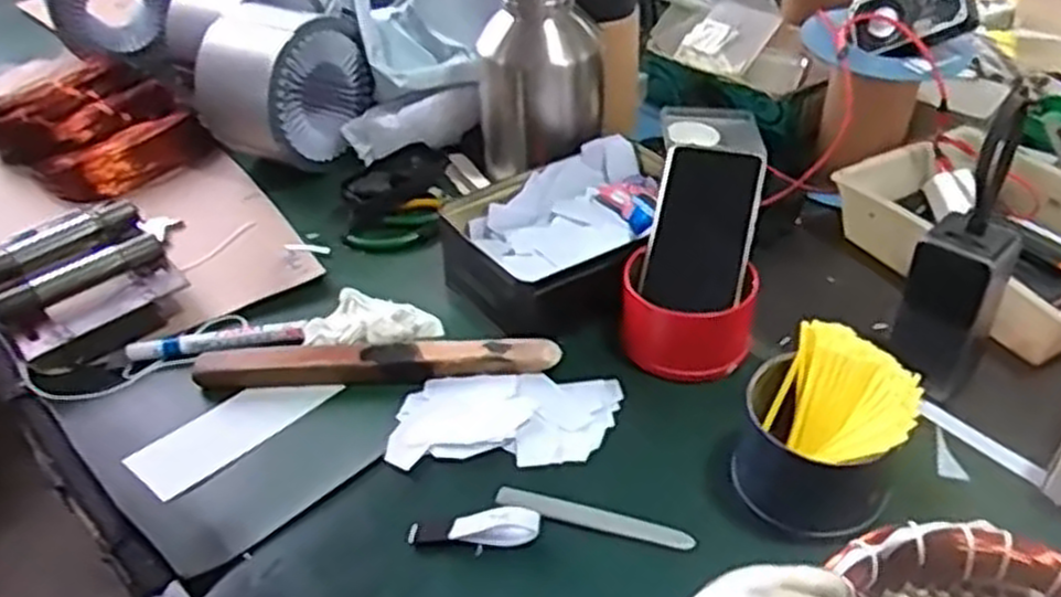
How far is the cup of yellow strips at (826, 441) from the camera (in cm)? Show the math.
Edges: (853, 328), (775, 527)
True span ~ 13.7 cm
Span in pixels = sqrt((853 - 775)**2 + (527 - 328)**2) = 214 px
Focal length ~ 860 px
Depth = focal length * true span / span in pixels = 860 * 13.7 / 214 = 55.1 cm
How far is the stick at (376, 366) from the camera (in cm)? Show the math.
Edges: (191, 371), (562, 357)
True span ~ 28.9 cm
Span in pixels = sqrt((562 - 191)**2 + (371 - 357)**2) = 371 px
Depth = focal length * true span / span in pixels = 860 * 28.9 / 371 = 67.0 cm
